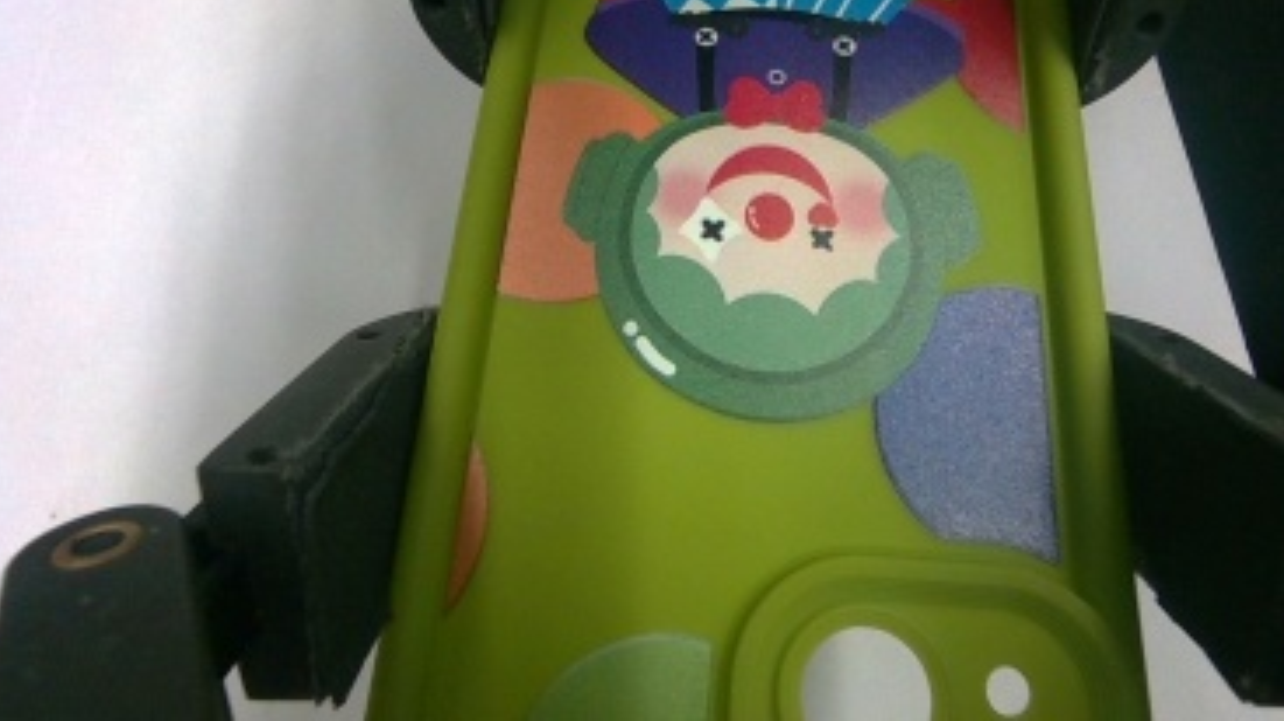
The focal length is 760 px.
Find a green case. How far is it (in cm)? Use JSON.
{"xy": [764, 467], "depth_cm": 7.5}
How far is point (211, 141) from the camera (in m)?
0.182
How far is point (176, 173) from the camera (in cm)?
18.0
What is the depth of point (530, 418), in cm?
7.7
